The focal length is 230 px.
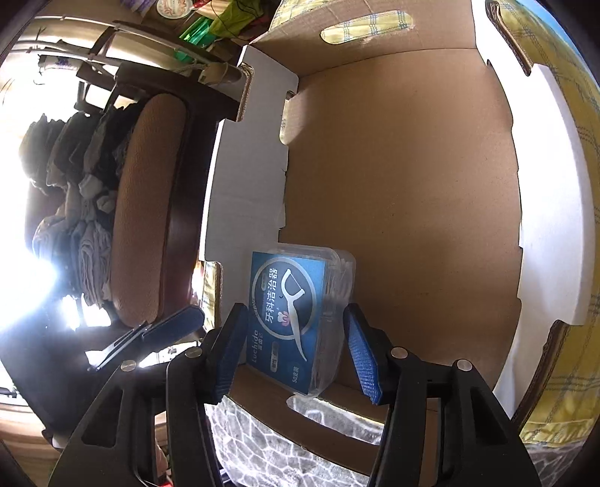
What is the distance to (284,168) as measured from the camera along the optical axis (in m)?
0.168

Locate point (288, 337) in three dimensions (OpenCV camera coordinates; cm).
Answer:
(-0.3, 4.9, 12.2)

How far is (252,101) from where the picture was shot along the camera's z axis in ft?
0.454

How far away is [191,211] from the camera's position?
65.7cm

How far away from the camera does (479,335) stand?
8.7 centimetres

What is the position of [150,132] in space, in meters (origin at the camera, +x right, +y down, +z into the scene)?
(-0.414, -0.335, 0.504)

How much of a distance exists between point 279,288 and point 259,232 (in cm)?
4.6

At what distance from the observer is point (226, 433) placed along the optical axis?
22.3 cm

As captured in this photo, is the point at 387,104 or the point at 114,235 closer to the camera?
the point at 387,104

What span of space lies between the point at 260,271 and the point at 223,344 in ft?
0.191

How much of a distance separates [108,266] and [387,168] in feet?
2.451

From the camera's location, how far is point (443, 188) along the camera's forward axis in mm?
104

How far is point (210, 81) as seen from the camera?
71.0 centimetres

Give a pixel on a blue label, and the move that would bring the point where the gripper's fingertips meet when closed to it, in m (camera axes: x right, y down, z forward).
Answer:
(289, 315), offset (-0.004, 0.000, -0.007)

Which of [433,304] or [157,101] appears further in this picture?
[157,101]

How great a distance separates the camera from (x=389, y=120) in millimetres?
122

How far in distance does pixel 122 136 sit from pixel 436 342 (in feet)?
2.805

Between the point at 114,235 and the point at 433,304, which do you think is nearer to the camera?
the point at 433,304
